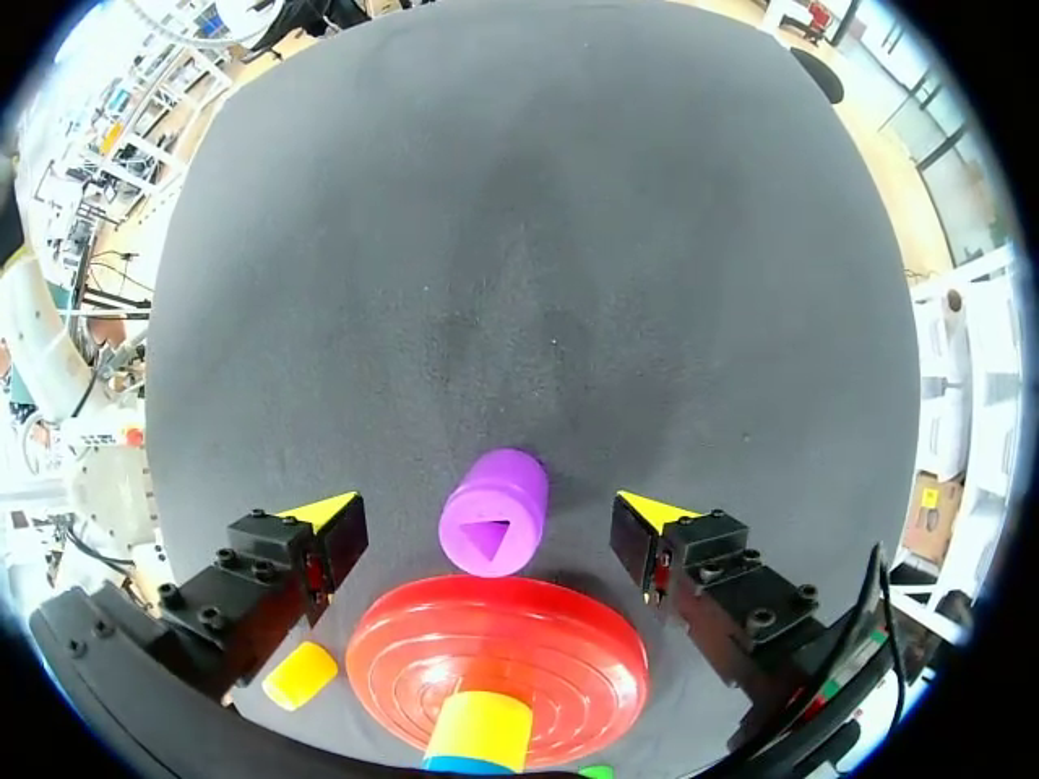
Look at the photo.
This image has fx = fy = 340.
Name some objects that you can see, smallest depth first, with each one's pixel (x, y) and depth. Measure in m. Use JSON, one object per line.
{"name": "yellow block", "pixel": [319, 513], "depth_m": 0.081}
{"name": "yellow block", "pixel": [658, 515], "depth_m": 0.082}
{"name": "purple cylinder", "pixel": [491, 525], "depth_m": 0.101}

